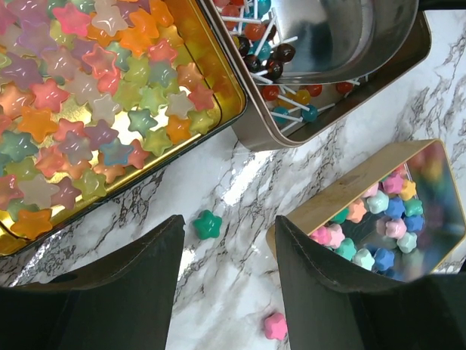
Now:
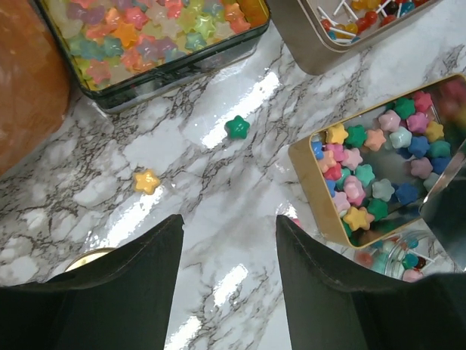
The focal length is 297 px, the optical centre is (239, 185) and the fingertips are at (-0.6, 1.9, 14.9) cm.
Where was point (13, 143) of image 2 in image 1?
out of view
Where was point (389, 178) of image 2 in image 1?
[368, 245]
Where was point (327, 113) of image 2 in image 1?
[304, 185]
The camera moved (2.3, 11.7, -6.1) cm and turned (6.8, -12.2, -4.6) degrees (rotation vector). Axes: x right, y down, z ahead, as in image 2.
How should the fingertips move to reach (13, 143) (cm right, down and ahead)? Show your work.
Same point in image 1: out of view, so can't triangulate
Depth by eye ≈ 20.6 cm
Right of the camera ≈ -15.9 cm
Down from the camera ≈ -2.9 cm
From the fingertips = (right, down, depth) − fingertips = (-15.9, -2.9, 20.6) − (-0.6, 1.9, 14.9) = (-15.3, -4.8, 5.7) cm
Between the fingers? no
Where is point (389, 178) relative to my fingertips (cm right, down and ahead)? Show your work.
Same point in image 1: (368, 245)
Lens distortion: small
With the camera's turn undone = (368, 245) rotated by (-6.8, 12.2, 4.6) degrees = (451, 308)
Parallax in y = 308 − 178 = 130 px
Pixels from centre = 308 − 185 = 123 px
Depth = (focal length × move down − pixels from centre × move ahead) ÷ parallax = (297 × 11.7 − 123 × (-6.1)) ÷ 130 = (3474.9 − (-750.3)) ÷ 130 = 4225.2 ÷ 130 = 32.5 cm
Right of the camera ≈ 16.6 cm
Down from the camera ≈ -0.8 cm
From the fingertips = (right, down, depth) − fingertips = (16.6, -0.8, 32.5) − (-0.6, 1.9, 14.9) = (17.2, -2.7, 17.6) cm
Between the fingers? no
